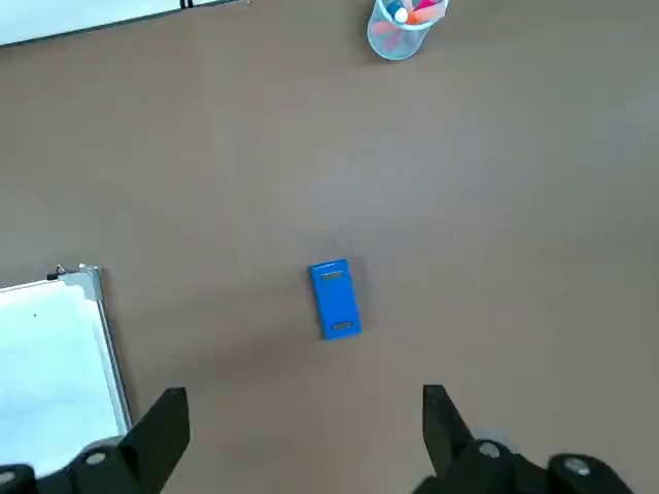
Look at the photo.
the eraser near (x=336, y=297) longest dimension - 11.0 cm.
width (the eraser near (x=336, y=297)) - 5.7 cm.
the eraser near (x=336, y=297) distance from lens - 55.6 cm.
